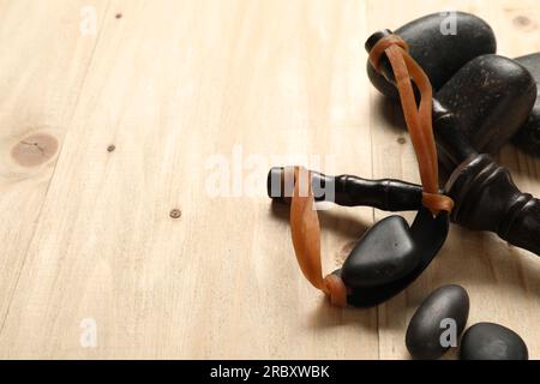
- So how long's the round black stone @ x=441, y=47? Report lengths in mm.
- Roughly 71 mm
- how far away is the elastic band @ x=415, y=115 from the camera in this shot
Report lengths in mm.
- Roughly 596 mm
